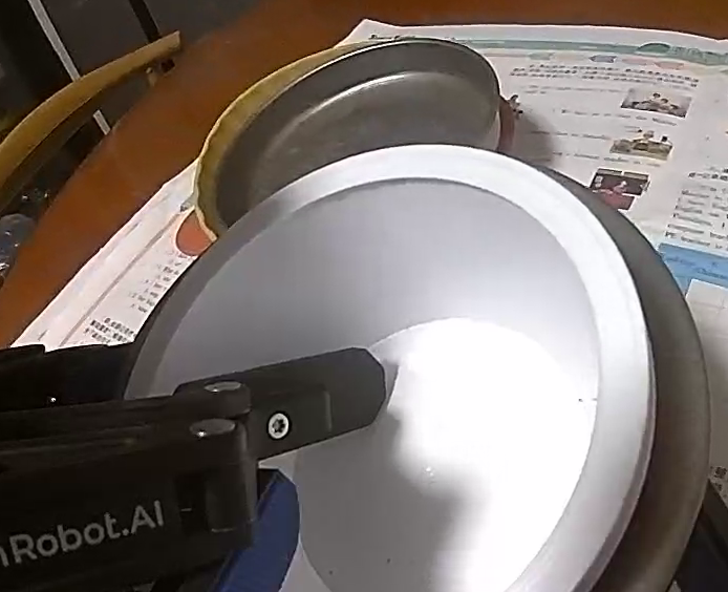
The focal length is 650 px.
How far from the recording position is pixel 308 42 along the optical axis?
1.646 ft

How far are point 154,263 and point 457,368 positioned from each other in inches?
9.52

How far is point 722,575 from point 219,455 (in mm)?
74

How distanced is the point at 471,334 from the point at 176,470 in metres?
0.087

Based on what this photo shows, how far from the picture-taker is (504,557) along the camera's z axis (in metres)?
0.121

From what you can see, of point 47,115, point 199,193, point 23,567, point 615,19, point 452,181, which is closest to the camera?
point 23,567

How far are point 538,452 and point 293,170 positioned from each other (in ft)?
0.712

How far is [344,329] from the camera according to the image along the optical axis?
0.160m

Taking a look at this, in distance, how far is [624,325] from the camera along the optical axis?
0.301ft

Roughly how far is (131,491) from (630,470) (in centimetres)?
6.8

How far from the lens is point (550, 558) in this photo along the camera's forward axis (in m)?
0.081

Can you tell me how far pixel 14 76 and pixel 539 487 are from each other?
1877 mm

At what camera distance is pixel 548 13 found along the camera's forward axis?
1.352 feet

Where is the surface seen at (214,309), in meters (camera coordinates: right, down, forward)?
(-0.034, 0.003, 0.144)

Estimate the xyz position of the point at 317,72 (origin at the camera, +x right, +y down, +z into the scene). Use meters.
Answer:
(-0.027, -0.116, 0.325)

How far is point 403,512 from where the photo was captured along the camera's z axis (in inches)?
5.52

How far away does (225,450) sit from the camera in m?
0.088

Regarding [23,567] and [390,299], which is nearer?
[23,567]

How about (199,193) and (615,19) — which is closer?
(199,193)

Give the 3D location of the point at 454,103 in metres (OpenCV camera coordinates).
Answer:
(0.040, -0.089, 0.288)

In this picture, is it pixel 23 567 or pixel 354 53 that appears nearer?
pixel 23 567

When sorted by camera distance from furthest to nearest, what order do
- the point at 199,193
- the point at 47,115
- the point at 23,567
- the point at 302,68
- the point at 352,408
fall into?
the point at 47,115, the point at 302,68, the point at 199,193, the point at 352,408, the point at 23,567

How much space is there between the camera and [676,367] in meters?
0.094
